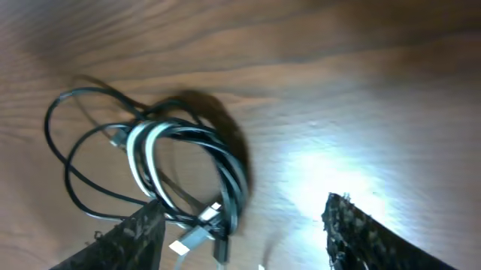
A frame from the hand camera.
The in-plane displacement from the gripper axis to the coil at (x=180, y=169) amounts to 52 mm left and 48 mm down.
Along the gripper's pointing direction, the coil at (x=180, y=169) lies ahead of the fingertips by 113 mm.
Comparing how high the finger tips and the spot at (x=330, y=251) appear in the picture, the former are higher.
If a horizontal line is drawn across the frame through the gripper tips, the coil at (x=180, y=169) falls above it.
